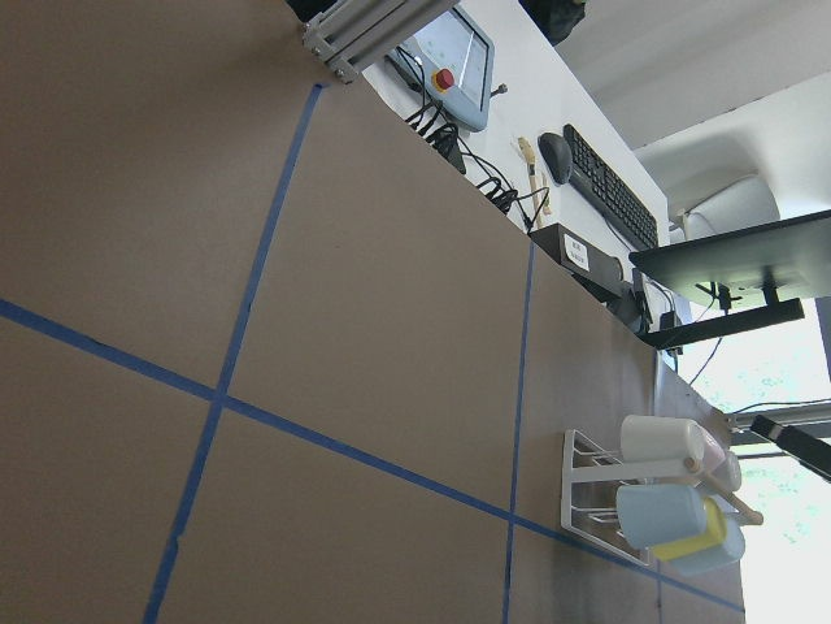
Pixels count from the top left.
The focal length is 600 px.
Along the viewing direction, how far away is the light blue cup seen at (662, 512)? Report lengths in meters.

0.709 meters

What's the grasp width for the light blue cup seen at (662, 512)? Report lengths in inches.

2.7 inches

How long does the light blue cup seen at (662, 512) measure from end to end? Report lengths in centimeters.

9.8 centimeters

